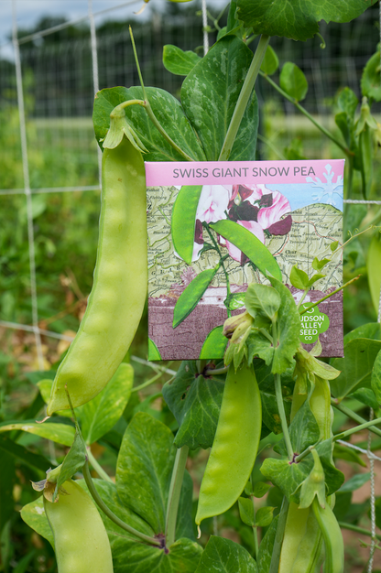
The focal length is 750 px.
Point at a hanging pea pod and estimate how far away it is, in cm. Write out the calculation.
Location: (110, 282)
Edge pixels: (82, 403), (135, 142)
Apparent size = √((135 − 82)² + (403 − 142)²) = 266 px
True size ≈ 12.8 cm
Distance = focal length × true size / apparent size = 750 × 12.8 / 266 = 36.1 cm
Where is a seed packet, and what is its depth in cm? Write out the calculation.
Location: (241, 249)
Edge pixels: (149, 293), (342, 200)
Apparent size = √((342 − 149)² + (293 − 200)²) = 214 px
True size ≈ 10.5 cm
Distance = focal length × true size / apparent size = 750 × 10.5 / 214 = 36.8 cm
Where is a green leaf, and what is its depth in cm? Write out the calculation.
Location: (221, 99)
Edge pixels: (218, 41), (231, 160)
Apparent size = √((231 − 218)² + (160 − 41)²) = 120 px
True size ≈ 6.3 cm
Distance = focal length × true size / apparent size = 750 × 6.3 / 120 = 39.4 cm
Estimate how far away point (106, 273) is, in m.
0.36
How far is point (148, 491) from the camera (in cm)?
44.2
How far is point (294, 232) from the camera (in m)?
0.37
